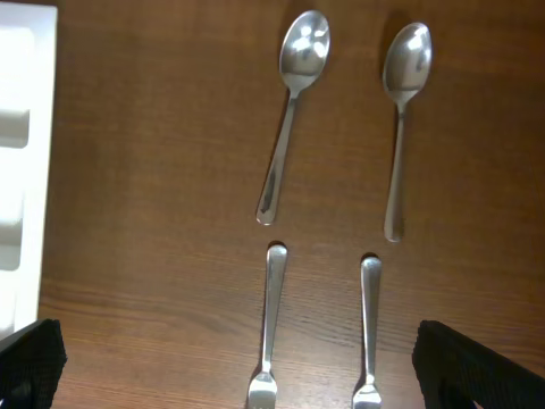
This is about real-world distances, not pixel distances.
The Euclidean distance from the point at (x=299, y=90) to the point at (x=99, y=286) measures 27 centimeters.
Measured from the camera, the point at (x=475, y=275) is 37 centimeters away.
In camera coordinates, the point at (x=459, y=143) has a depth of 37 centimeters.
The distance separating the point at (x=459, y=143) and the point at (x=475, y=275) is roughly 13 centimeters.
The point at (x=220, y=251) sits 35 centimeters from the camera.
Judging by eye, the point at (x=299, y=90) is 35 centimeters from the camera.
